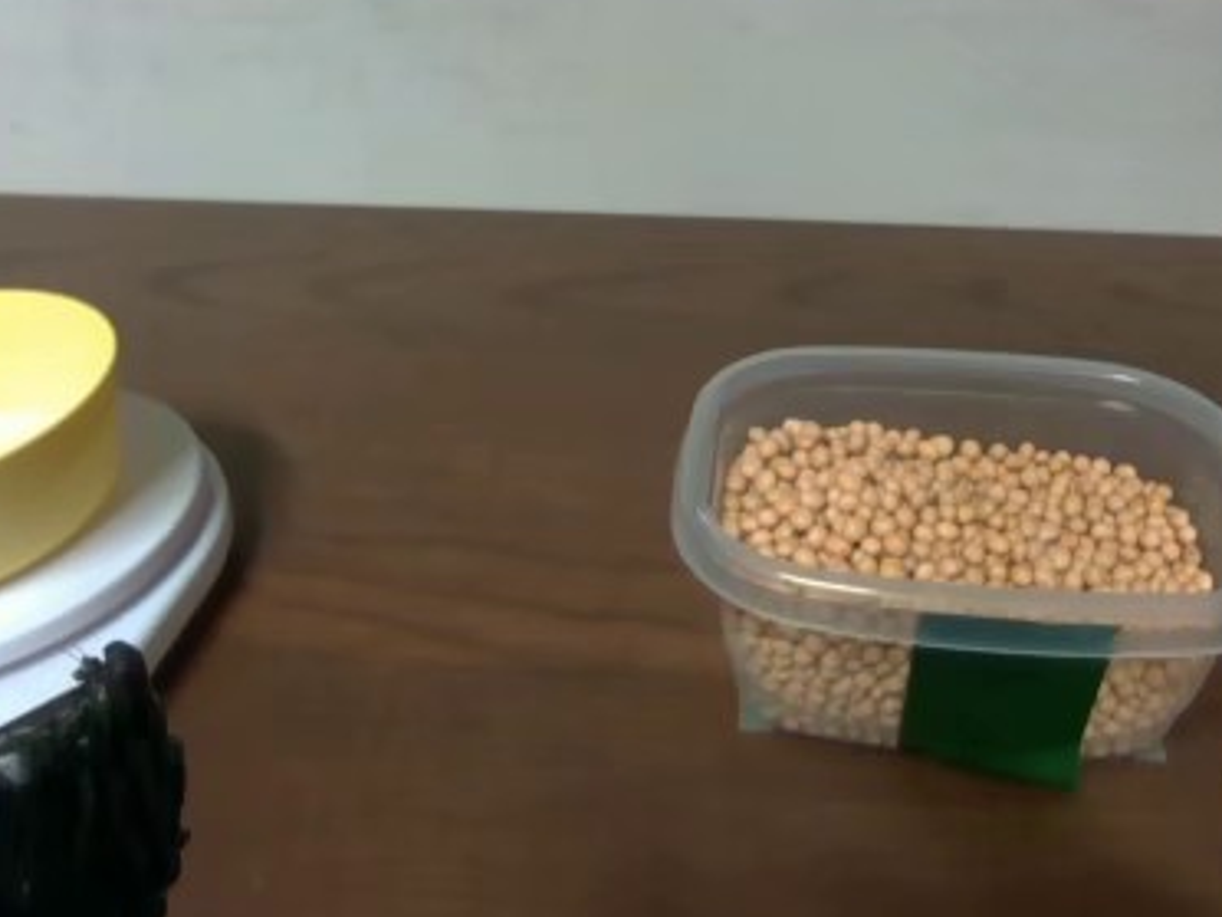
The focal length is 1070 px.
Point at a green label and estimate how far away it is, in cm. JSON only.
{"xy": [1003, 705], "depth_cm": 27.1}
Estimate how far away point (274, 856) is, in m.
0.28
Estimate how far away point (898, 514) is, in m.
0.29
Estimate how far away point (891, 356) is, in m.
0.35
